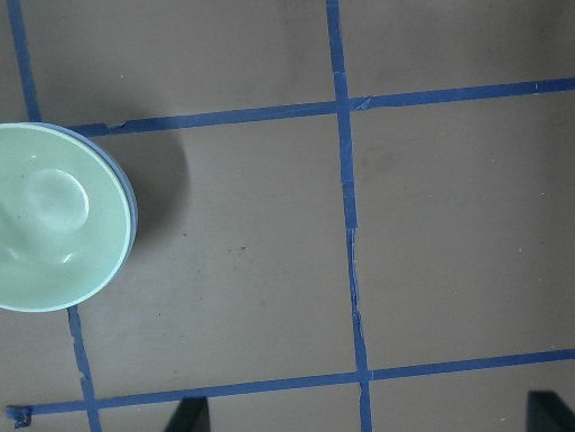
- L/R of the green bowl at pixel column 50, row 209 w.r.t. gripper: left
- the green bowl approach-axis distance ahead of gripper: 26.4 centimetres
- the green bowl vertical offset from gripper line, end-effector frame: 3.6 centimetres up
